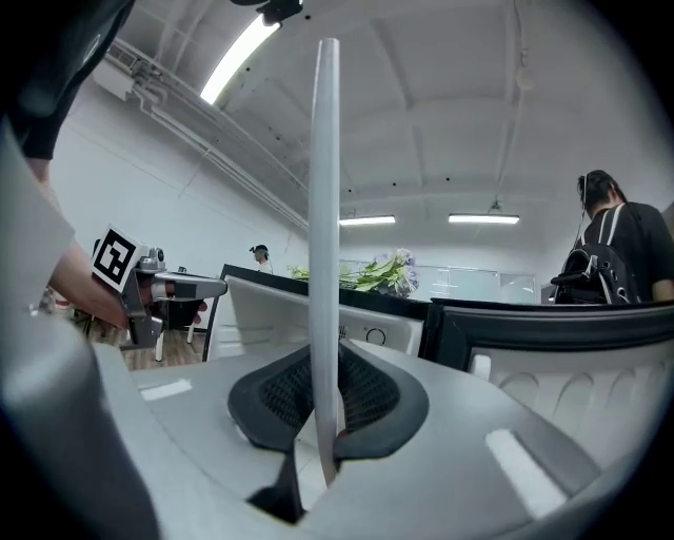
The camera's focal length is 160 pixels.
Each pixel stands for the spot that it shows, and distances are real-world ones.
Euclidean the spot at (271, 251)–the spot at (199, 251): 158 cm
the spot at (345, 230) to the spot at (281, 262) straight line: 229 cm
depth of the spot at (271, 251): 362 cm
